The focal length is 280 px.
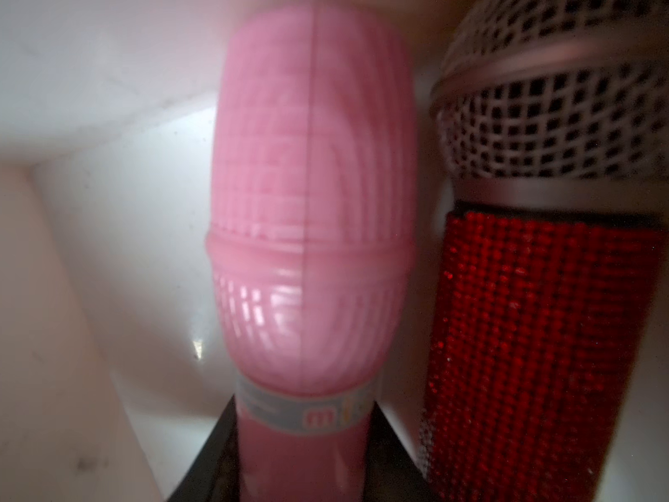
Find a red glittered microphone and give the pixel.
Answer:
(538, 348)

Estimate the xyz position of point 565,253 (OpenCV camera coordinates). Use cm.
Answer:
(4.6, 0.0, 6.2)

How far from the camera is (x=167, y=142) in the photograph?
0.242 ft

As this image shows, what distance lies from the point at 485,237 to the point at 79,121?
3.87 inches

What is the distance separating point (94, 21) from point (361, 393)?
82mm

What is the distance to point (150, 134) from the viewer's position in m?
0.072

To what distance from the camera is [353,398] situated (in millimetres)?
63

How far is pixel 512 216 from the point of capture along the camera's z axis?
0.065 meters

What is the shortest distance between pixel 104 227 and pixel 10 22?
0.052 metres

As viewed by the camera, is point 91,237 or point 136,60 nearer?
point 136,60

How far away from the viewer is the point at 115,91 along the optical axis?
0.181 feet

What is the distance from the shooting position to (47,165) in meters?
0.071

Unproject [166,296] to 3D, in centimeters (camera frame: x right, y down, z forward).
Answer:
(-5.6, 1.4, 8.8)

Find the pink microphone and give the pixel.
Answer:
[312,218]

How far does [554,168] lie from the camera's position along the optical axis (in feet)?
0.197

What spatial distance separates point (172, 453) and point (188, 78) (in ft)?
0.412

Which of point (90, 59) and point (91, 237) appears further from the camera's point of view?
point (91, 237)

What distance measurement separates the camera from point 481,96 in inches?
2.43
